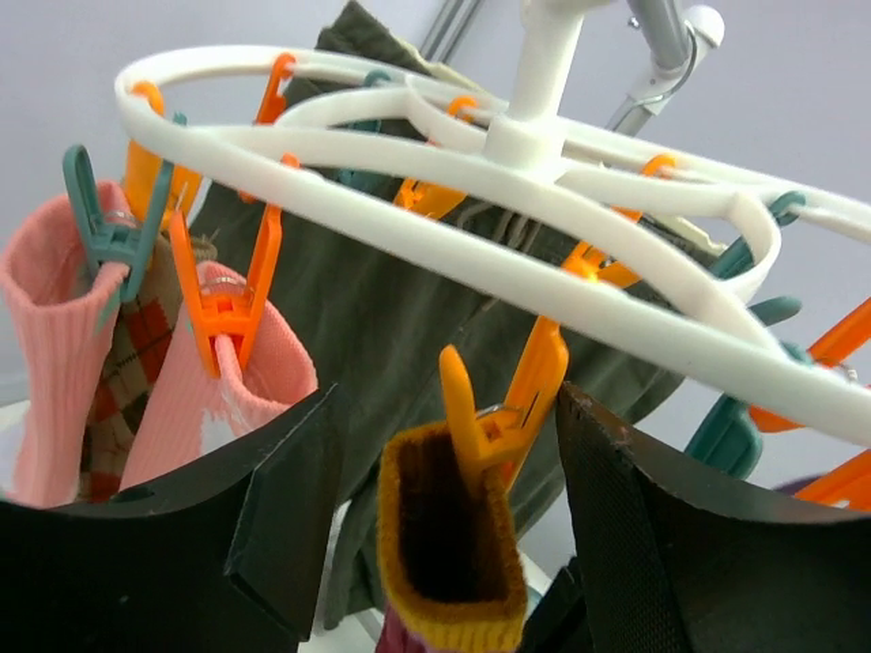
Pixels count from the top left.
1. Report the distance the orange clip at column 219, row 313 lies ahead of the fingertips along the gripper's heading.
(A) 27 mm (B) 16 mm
A
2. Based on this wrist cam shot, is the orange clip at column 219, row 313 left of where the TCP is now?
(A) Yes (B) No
A
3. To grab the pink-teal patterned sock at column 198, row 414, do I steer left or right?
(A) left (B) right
A
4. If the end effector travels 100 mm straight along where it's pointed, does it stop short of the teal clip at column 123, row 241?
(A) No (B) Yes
A
